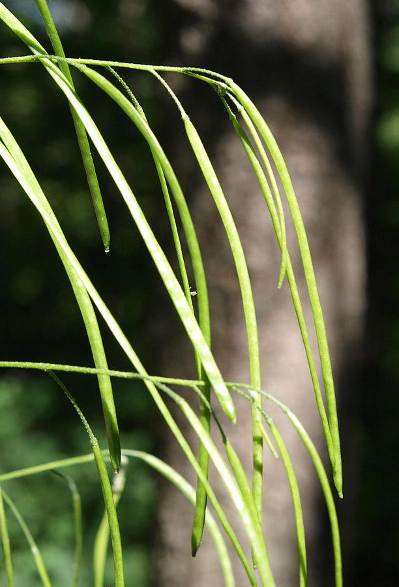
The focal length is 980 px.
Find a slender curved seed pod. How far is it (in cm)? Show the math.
Pixel: (206, 333)
Endpoints: (112, 71), (194, 552)
Size in pixels = sqrt((194 - 112)^2 + (552 - 71)^2) = 488 px
Physical size ≈ 8.0 cm
Depth = focal length * physical size / size in pixels = 980 * 8.0 / 488 = 16.1 cm
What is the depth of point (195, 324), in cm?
15.4
